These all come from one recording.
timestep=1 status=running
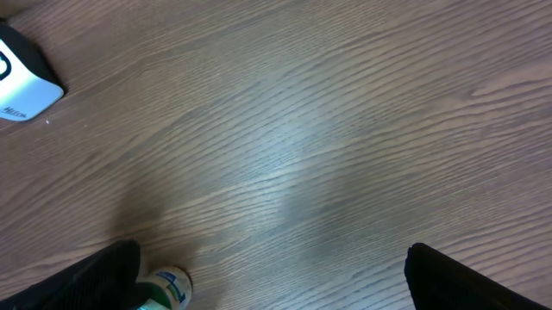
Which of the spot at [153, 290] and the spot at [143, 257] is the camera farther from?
the spot at [143, 257]
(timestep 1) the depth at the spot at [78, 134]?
415mm
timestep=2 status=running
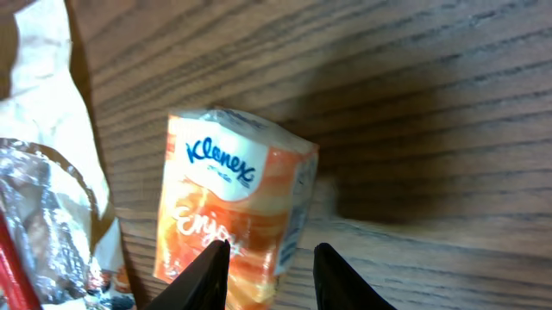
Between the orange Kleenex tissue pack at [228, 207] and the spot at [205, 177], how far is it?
13mm
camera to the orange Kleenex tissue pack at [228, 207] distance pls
95mm
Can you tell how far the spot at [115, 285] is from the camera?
157mm
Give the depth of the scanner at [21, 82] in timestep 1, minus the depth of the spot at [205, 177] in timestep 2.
268mm
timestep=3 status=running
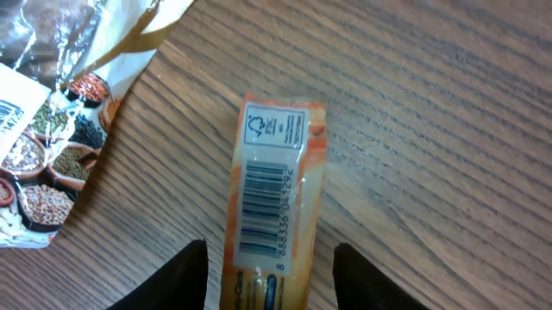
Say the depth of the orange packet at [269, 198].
76mm
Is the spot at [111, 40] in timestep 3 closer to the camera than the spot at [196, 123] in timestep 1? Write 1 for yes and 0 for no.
1
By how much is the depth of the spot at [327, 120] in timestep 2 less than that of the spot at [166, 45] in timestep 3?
24mm
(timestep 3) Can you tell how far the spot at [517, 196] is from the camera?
127mm
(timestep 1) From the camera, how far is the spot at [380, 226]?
358mm
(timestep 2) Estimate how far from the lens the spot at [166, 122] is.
136mm
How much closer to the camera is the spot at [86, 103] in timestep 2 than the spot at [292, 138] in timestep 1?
221mm
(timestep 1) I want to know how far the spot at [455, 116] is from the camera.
352mm
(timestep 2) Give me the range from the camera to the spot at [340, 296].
62mm
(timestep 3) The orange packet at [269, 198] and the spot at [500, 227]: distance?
119mm
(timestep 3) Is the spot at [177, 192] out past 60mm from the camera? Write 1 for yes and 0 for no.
1
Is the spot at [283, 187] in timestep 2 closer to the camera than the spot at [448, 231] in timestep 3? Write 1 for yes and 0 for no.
1
